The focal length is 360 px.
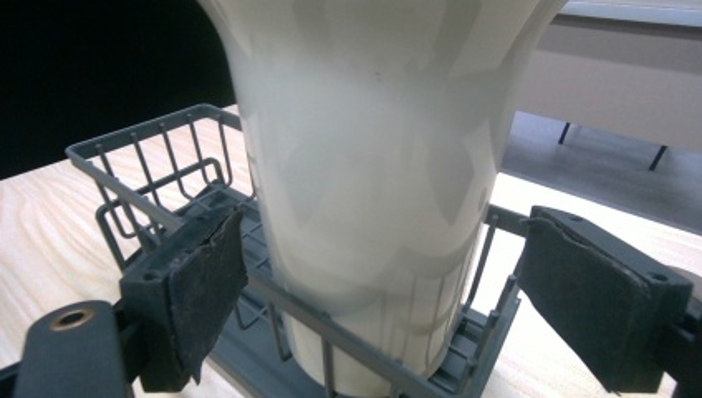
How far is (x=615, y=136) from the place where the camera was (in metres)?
2.060

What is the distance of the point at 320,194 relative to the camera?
9.2 centimetres

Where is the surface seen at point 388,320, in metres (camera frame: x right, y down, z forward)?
(0.012, 0.039, 0.114)

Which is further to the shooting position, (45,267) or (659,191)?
(659,191)

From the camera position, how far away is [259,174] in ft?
0.330

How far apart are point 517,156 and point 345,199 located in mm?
1977

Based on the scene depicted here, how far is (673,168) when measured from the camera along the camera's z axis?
176.8 cm

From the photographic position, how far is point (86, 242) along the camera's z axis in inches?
11.36

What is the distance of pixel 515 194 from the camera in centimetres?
36.3

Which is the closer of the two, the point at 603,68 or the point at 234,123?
the point at 234,123

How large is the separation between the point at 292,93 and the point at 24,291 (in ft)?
0.934

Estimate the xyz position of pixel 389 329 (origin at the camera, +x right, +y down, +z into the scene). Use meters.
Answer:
(0.013, 0.042, 0.116)

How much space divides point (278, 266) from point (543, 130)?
236.1 centimetres

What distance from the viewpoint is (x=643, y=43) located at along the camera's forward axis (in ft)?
4.101

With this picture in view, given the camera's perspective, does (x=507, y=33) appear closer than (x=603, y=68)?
Yes

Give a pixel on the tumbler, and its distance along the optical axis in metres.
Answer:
[373, 156], 0.084 metres

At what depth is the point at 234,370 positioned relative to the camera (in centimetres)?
18.9

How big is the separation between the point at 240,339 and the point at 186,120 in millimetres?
154
